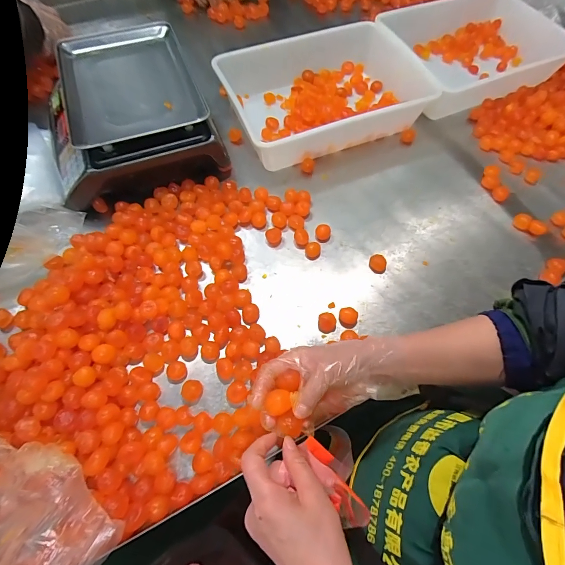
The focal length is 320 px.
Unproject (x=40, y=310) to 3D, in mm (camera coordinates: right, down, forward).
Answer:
(-377, 43, 503)

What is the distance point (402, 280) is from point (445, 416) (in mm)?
268

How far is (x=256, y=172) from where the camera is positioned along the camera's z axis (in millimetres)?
693

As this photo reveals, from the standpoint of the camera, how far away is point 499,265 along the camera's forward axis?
591 mm

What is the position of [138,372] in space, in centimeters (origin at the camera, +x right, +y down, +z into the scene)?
(-21.6, 13.5, 48.6)

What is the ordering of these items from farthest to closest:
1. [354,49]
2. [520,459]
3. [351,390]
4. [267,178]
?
[354,49] → [267,178] → [351,390] → [520,459]

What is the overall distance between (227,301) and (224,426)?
19.3 cm

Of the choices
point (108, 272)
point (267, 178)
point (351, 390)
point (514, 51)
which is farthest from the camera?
point (514, 51)

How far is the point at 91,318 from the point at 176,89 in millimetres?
438

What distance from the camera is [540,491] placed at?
17.4cm

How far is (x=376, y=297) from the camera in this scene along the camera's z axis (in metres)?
0.57

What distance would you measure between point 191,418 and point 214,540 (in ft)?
1.21

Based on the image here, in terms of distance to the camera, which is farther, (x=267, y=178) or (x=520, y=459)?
(x=267, y=178)

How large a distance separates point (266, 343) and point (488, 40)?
39.82 inches

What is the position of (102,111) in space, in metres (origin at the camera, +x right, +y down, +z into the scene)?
(-0.316, -0.300, 0.568)

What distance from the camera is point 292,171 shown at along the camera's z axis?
694mm

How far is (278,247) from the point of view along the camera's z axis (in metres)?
0.61

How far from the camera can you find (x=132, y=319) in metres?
0.53

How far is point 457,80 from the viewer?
0.84 metres

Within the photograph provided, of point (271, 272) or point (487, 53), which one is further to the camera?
point (487, 53)

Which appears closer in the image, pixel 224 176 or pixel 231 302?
pixel 231 302

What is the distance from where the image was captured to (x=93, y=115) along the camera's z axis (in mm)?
567

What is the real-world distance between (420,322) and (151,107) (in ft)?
1.99
